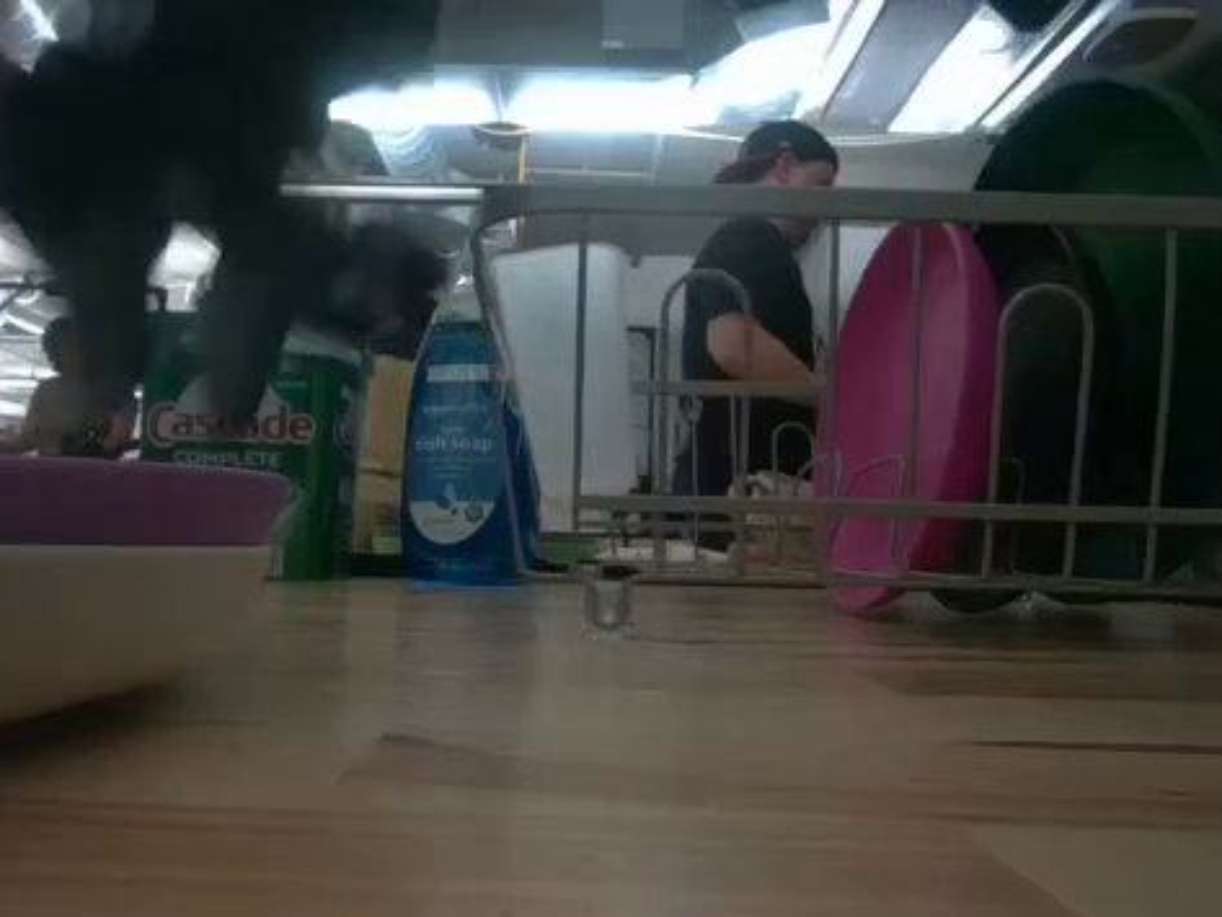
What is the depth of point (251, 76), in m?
0.244
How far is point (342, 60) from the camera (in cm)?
23.4
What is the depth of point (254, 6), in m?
0.217
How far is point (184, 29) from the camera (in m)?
0.226
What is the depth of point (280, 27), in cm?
22.3
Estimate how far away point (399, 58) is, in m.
0.232
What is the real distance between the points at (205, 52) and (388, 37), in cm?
5.3
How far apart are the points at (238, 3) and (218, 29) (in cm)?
1.4
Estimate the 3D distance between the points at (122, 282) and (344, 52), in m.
0.087
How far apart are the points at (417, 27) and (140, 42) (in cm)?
7.3
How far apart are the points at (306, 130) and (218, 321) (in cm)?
6.5
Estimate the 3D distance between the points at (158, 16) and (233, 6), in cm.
2.7
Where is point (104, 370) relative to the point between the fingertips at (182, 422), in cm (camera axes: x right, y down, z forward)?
-1.5, -1.2, -0.9
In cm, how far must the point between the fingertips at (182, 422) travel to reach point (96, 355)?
2.5
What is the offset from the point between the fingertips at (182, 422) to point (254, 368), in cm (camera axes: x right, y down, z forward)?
1.3, -1.6, 1.5
